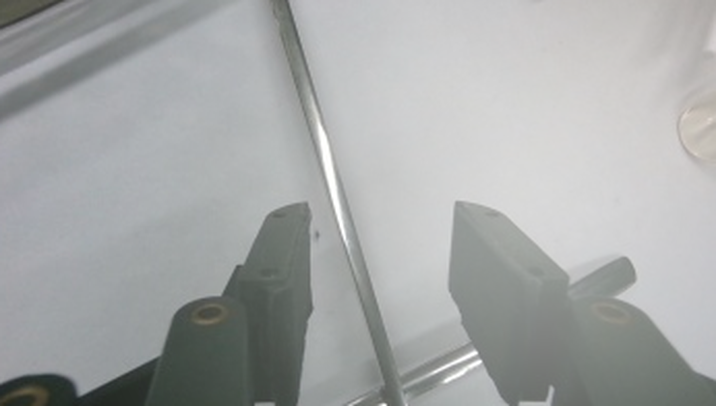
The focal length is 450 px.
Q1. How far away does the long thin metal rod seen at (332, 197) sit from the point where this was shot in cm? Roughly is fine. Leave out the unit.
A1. 14

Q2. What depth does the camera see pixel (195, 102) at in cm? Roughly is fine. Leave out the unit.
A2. 14

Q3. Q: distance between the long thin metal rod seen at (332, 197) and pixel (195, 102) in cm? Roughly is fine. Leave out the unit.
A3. 5

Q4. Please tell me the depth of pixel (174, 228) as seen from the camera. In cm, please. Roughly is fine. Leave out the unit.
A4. 13

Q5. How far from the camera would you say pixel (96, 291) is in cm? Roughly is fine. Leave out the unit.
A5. 12

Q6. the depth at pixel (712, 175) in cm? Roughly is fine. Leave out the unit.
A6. 16

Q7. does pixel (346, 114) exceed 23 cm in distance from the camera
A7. No.

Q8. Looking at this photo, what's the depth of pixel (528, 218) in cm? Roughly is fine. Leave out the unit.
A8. 14

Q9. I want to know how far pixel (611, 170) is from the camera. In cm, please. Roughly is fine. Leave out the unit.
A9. 15

